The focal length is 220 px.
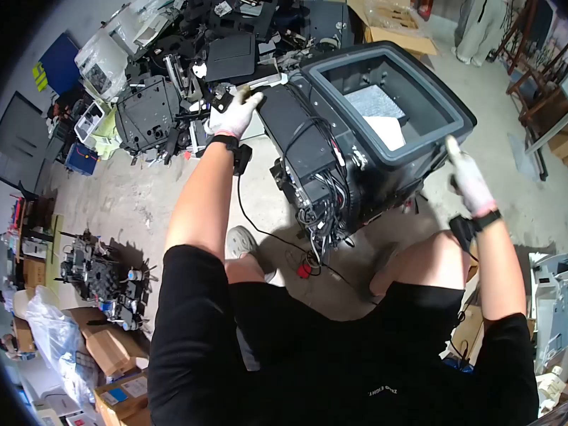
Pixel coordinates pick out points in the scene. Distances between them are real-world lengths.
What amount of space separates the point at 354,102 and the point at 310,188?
401 millimetres

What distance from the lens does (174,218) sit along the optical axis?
1.013 feet

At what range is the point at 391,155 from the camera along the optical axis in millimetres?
391

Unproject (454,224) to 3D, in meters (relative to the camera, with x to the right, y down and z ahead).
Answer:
(0.309, 0.016, 0.308)

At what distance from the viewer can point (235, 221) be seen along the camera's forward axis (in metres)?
1.065

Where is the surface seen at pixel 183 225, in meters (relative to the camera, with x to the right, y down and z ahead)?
(-0.147, 0.016, 0.296)

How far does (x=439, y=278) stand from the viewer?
14.88 inches

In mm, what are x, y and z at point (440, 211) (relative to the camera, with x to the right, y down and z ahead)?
(743, -21, 848)

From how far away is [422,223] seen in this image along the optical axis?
0.864 metres

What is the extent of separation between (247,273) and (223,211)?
0.207 metres

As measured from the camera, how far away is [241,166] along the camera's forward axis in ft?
1.509

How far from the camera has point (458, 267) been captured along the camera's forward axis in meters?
0.367

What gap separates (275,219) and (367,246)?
0.433 m

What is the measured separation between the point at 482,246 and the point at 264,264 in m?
0.874

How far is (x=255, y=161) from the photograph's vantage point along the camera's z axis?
1104 mm

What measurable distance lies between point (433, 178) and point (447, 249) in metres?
0.656

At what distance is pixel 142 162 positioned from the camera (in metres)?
1.367
